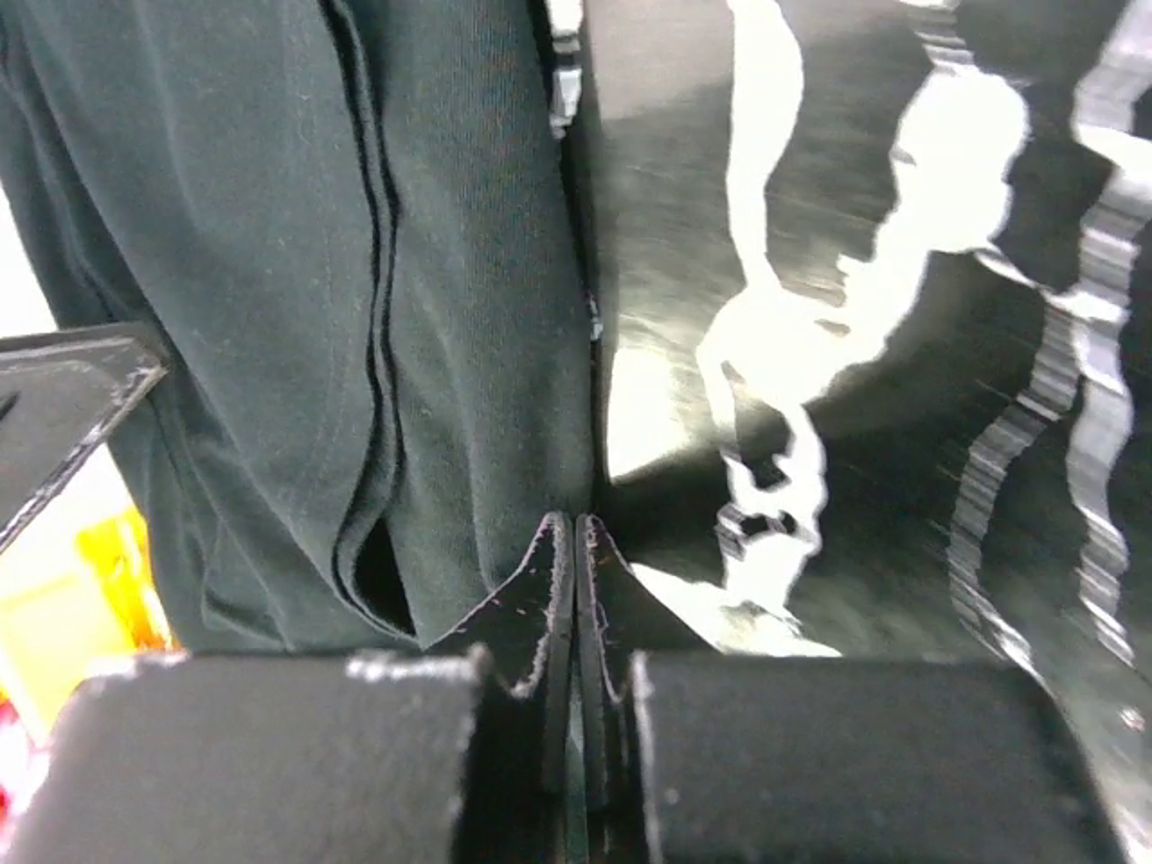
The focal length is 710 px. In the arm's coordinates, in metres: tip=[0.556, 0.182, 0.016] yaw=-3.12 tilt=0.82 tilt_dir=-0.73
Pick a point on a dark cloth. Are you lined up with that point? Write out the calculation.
Dark cloth: pixel (310, 188)
Where the gripper would land if lowered vertically: (583, 526)
Error right in the image ≈ -0.070 m
Error up in the image ≈ 0.069 m
Image right, in the arm's axes = (cos(yaw), sin(yaw)) = (cos(-3.12), sin(-3.12)) = (-1.000, -0.022)
Image up, in the arm's axes = (-sin(yaw), cos(yaw)) = (0.022, -1.000)
Move = error right × image right + error up × image up = -0.070 × (-1.000, -0.022) + 0.069 × (0.022, -1.000) = (0.072, -0.067) m
Target = tip + move = (0.556, 0.182) + (0.072, -0.067) = (0.628, 0.115) m
Distance to move = √(0.072² + (-0.067)²) = 0.098 m
Lined up (within 0.02 m)? 0.098 ≥ 0.02, so no
